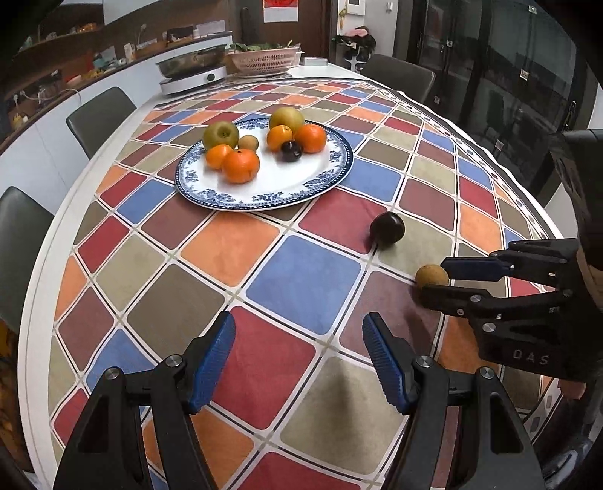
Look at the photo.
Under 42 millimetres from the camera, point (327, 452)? nope
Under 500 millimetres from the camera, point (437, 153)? yep
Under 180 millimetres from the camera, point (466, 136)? nope
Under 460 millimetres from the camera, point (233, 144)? yep
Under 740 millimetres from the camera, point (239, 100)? yep
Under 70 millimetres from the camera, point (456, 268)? nope
